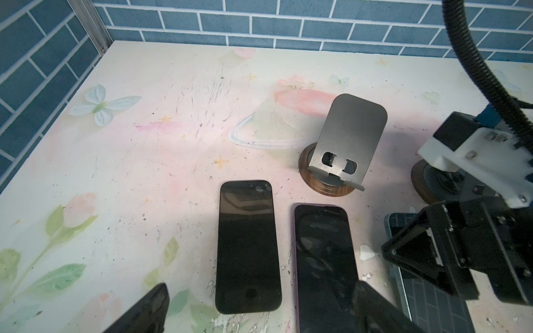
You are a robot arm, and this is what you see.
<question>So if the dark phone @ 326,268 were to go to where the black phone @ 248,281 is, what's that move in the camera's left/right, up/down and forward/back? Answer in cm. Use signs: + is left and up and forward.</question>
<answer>[9.1, -0.9, -0.9]</answer>
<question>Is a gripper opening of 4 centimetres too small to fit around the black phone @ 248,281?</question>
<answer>Yes.</answer>
